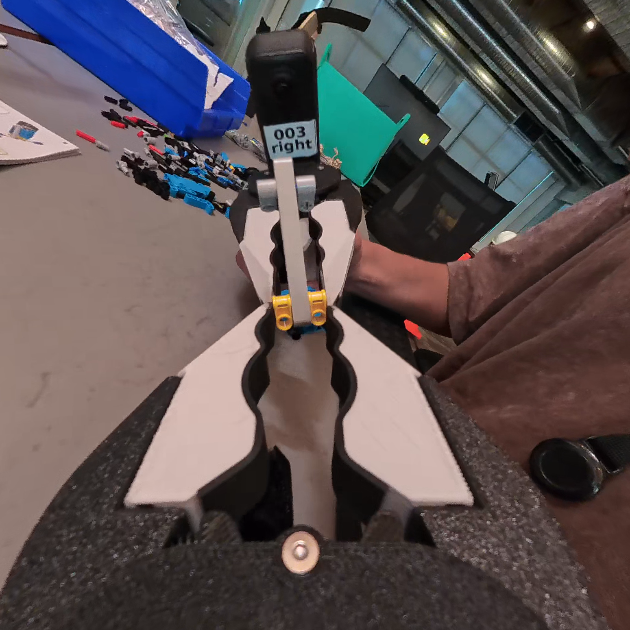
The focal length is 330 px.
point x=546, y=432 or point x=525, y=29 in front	point x=546, y=432
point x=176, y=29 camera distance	55 cm
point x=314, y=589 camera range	4 cm
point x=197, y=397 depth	8 cm
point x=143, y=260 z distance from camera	25 cm
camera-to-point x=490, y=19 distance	451 cm
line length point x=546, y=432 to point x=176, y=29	72 cm
